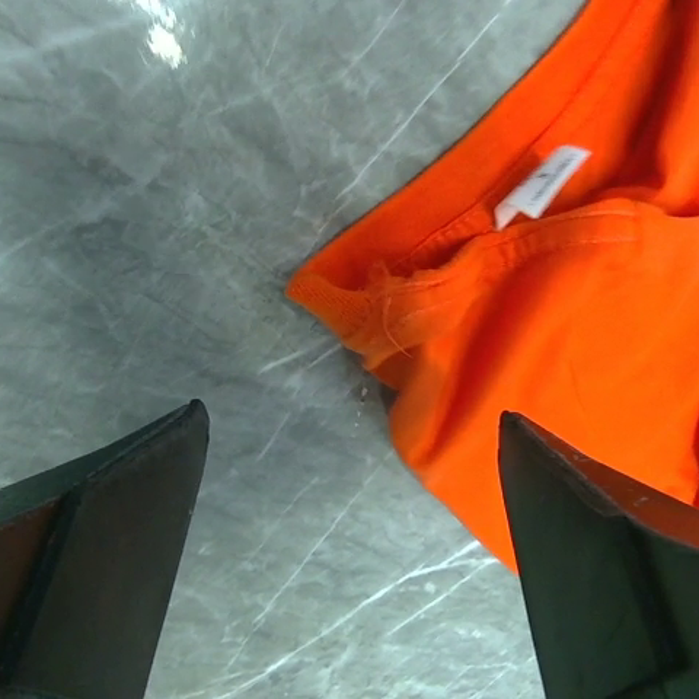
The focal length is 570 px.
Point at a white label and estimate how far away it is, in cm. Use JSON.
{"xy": [536, 192], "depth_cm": 17.5}
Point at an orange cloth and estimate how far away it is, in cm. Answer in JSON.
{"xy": [658, 319], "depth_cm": 21.9}
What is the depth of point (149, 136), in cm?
14.0
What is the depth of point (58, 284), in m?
0.146
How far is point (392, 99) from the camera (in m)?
0.161
